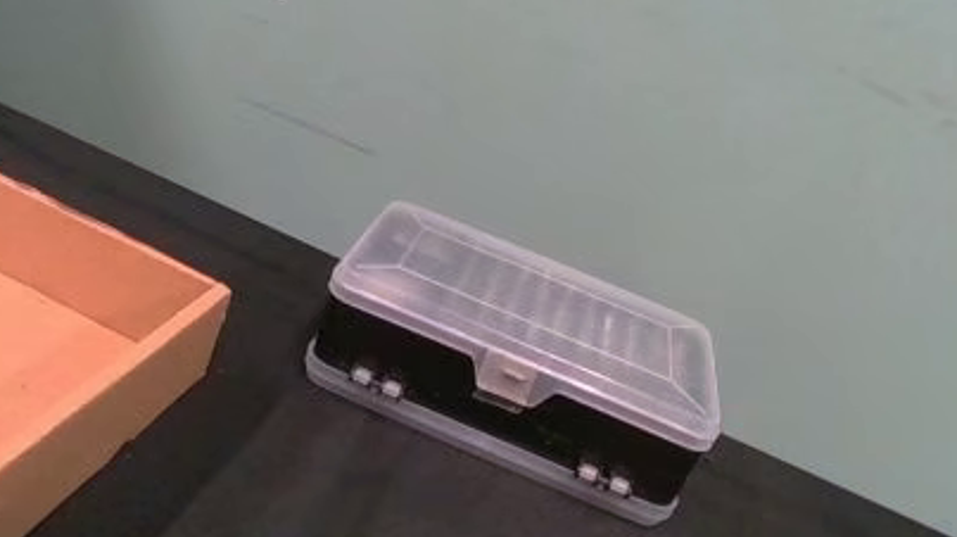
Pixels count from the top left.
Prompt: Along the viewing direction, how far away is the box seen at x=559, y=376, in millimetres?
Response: ~344 mm

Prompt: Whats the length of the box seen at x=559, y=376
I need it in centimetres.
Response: ~15.1 cm

